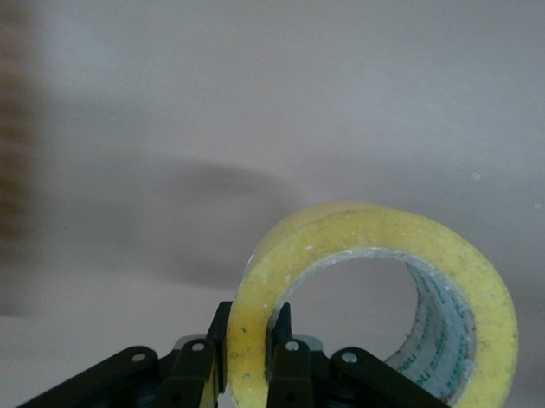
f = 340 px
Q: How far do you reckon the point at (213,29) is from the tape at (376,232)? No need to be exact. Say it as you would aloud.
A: twenty-two centimetres
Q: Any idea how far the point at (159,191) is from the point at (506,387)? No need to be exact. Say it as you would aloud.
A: twenty-six centimetres
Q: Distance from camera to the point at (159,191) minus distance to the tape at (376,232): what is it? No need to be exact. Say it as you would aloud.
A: sixteen centimetres
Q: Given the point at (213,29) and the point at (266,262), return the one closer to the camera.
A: the point at (266,262)
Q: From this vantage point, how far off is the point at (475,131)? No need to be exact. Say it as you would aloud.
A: thirty centimetres
